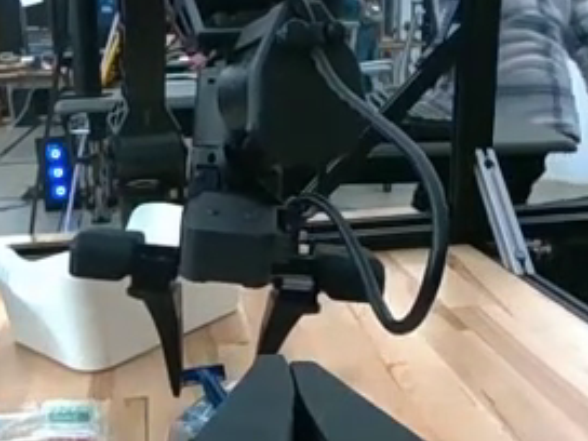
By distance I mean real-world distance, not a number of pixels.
I'm wondering how far point (107, 424) is from point (582, 327).

Taking depth into account, point (582, 327) and point (107, 424) are 13.8 inches apart.

Roughly how far is point (357, 286) from point (476, 202) in the actual scene?

A straight line from point (357, 286) to point (476, 202) would be 15.6 inches long.

Estimate the camera's range to point (526, 299).

Along the camera's viewing axis, point (526, 299) is 22.9 inches out.

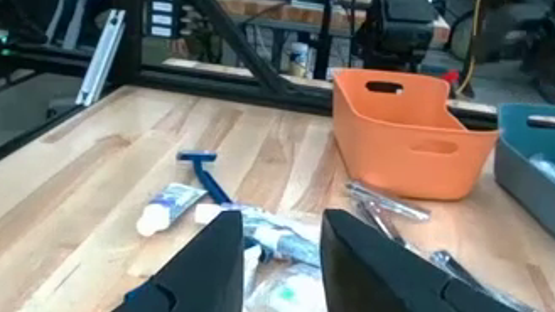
I'm wondering how far point (358, 189) is from point (110, 120).

Taking depth into account, point (110, 120) and point (358, 189) are 11.9 inches apart.

Roughly how far is point (346, 221) from point (145, 213) in the actual scene?

A straight line from point (346, 221) to point (145, 213) would be 14.1 inches long.

Estimate the camera's range to point (260, 301).

Along the camera's viewing axis, point (260, 301) is 14.7 inches out.

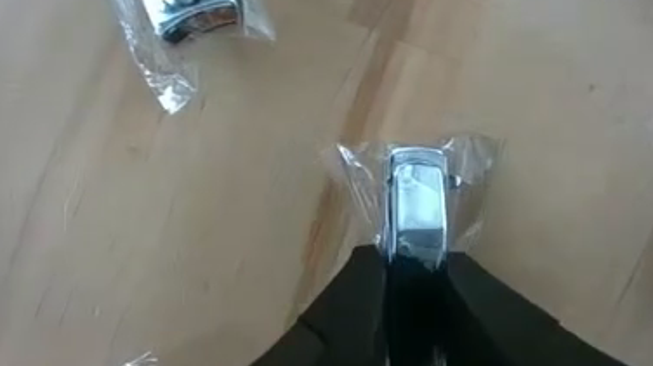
I'm wondering how far point (23, 356) is from point (224, 328).

Taking depth into account, point (224, 328) and point (23, 356) are 1.8 inches apart.

Roughly how far is point (46, 224) from point (231, 259) in the actual scene?

A straight line from point (46, 224) to point (231, 259) would be 1.5 inches long.

Estimate the camera's range to point (224, 328).

Along the camera's viewing axis, point (224, 328) is 4.7 inches out.

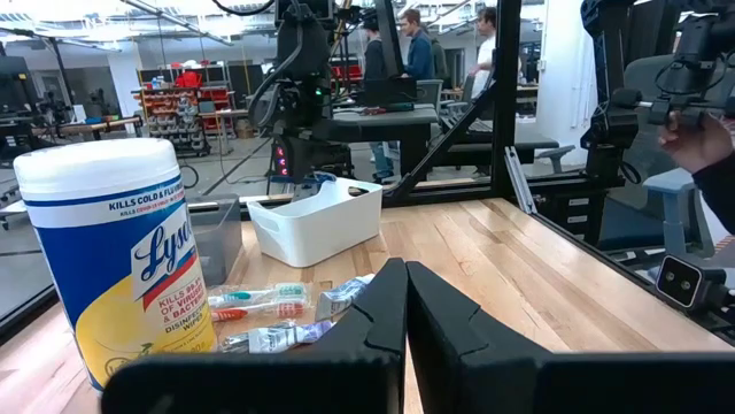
I'm wondering how far point (261, 331) is from point (276, 116).

Taking depth into account, point (276, 116) and point (261, 331) are 12.5 inches apart.

Roughly how far is point (442, 225) from point (467, 345) in the actual scene?

A straight line from point (442, 225) to point (467, 345) would be 23.6 inches long.

Estimate the camera's range to point (276, 116).

Along the camera's viewing axis, point (276, 116) is 21.5 inches out.

